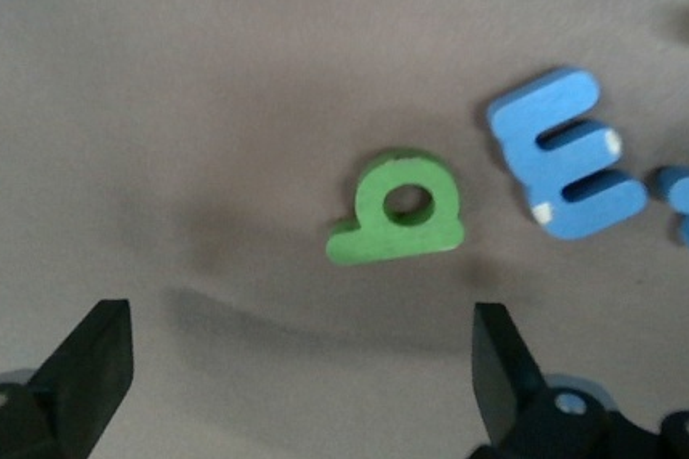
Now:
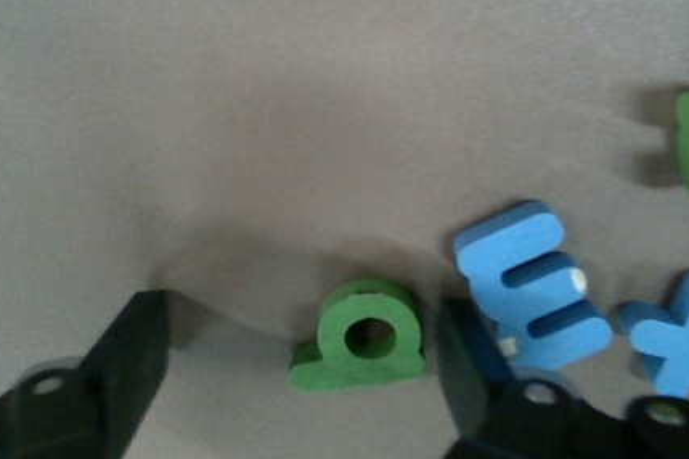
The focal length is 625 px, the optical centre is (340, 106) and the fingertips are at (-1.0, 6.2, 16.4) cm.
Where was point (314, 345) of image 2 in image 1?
[352, 215]
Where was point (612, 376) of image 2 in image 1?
[648, 244]
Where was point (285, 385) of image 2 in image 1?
[321, 264]
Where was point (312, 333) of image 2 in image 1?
[350, 204]
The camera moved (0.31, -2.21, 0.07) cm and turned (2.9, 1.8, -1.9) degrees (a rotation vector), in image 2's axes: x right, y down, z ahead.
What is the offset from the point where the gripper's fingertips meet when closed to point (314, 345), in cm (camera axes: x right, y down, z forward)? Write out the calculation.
Match in image 1: (352, 215)
Lens distortion: small
Corrected for the turn = (352, 215) rotated by (-2.9, -1.8, 1.9) degrees = (328, 248)
Parallax in y = 248 − 345 = -97 px
Pixels from centre = 248 − 106 = 142 px
Depth = (focal length × move down − pixels from centre × move ahead) ÷ parallax = (625 × (-2.21) − 142 × 0.07) ÷ (-97) = (-1381.25 − 9.94) ÷ (-97) = -1391.19 ÷ (-97) = 14.3 cm
Right of the camera = (x − centre x) × depth ÷ focal length = (314 − 340) × 14.3 ÷ 625 = -0.6 cm
Down from the camera = (y − centre y) × depth ÷ focal length = (345 − 106) × 14.3 ÷ 625 = 5.5 cm
From the fingertips = (right, down, depth) − fingertips = (-0.6, 5.5, 14.3) − (-1.0, 6.2, 16.4) = (0.4, -0.7, -2.1) cm
Would closing now pinch that exact spot? yes
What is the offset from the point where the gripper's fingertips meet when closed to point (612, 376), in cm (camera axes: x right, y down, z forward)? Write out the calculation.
Match in image 1: (648, 244)
Lens distortion: small
Corrected for the turn = (648, 244) rotated by (-2.9, -1.8, 1.9) degrees = (623, 285)
Parallax in y = 285 − 376 = -91 px
Pixels from centre = 285 − 106 = 179 px
Depth = (focal length × move down − pixels from centre × move ahead) ÷ parallax = (625 × (-2.21) − 179 × 0.07) ÷ (-91) = (-1381.25 − 12.53) ÷ (-91) = -1393.78 ÷ (-91) = 15.3 cm
Right of the camera = (x − centre x) × depth ÷ focal length = (612 − 340) × 15.3 ÷ 625 = 6.7 cm
Down from the camera = (y − centre y) × depth ÷ focal length = (376 − 106) × 15.3 ÷ 625 = 6.6 cm
From the fingertips = (right, down, depth) − fingertips = (6.7, 6.6, 15.3) − (-1.0, 6.2, 16.4) = (7.7, 0.4, -1.1) cm
Would closing now pinch that exact spot? no
